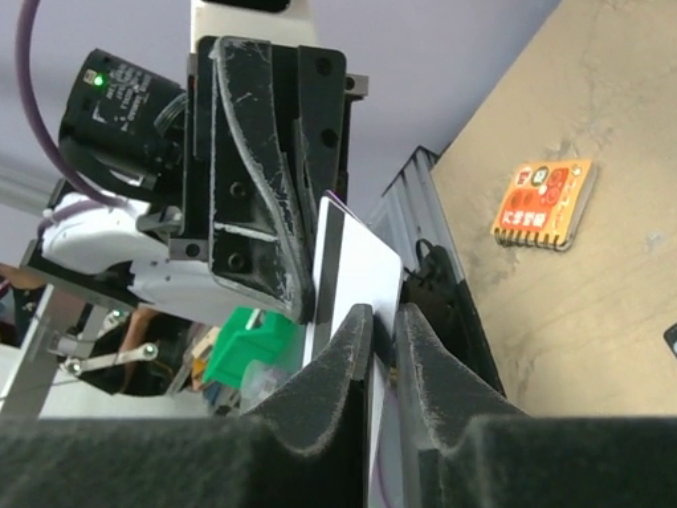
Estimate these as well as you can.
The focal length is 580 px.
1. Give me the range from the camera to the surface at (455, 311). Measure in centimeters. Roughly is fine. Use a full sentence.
The surface at (455, 311) has a depth from the camera of 57 cm.
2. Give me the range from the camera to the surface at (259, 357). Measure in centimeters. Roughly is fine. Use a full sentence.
The surface at (259, 357) has a depth from the camera of 96 cm.
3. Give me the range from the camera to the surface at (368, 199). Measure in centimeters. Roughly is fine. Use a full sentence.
The surface at (368, 199) has a depth from the camera of 85 cm.
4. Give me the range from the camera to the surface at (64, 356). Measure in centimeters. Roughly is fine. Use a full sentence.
The surface at (64, 356) has a depth from the camera of 131 cm.
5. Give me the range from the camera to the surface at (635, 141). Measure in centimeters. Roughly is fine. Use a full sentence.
The surface at (635, 141) has a depth from the camera of 45 cm.
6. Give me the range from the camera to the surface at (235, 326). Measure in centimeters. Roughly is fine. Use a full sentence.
The surface at (235, 326) has a depth from the camera of 104 cm.
